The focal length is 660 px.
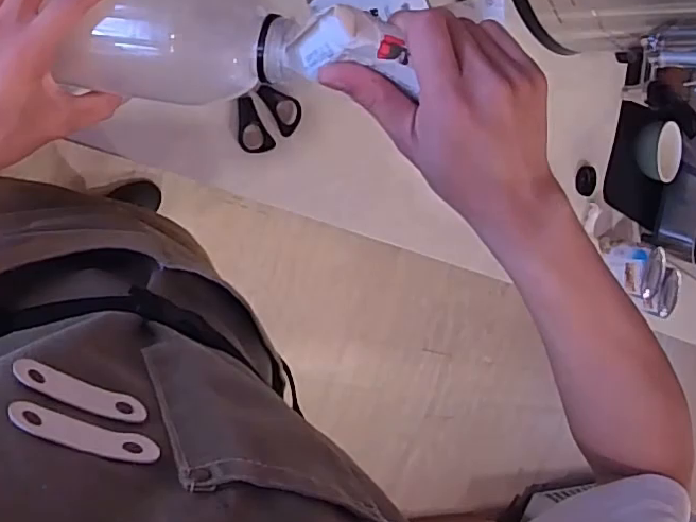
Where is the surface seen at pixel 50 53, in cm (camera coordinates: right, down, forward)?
(-16.9, -12.0, 33.5)

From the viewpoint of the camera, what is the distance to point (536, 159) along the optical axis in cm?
36.8

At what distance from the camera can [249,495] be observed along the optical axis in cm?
25.3

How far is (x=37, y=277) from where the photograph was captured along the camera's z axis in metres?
0.390

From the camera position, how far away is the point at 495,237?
376 mm

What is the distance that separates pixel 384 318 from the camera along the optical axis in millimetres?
1942

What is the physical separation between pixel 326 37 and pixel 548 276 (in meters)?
0.186

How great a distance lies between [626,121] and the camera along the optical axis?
922 mm

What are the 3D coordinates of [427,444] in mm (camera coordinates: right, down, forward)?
(314, 648, 2274)

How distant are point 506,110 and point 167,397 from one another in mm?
223

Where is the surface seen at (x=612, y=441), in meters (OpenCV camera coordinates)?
(0.179, 0.118, 0.389)

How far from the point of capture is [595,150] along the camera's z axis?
0.896m

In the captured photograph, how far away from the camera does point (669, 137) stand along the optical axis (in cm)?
90.2

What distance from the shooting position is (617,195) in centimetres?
95.2
